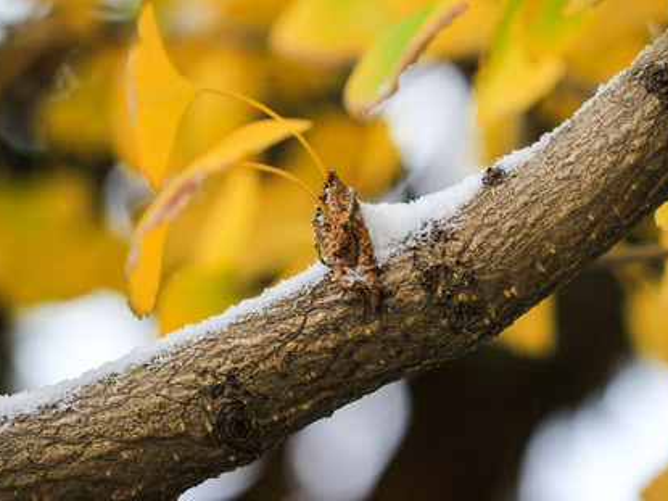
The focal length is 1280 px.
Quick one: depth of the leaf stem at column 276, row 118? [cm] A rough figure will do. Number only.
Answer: 33
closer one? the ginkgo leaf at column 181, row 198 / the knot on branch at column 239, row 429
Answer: ginkgo leaf
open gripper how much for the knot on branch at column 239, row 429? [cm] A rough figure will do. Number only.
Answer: 1
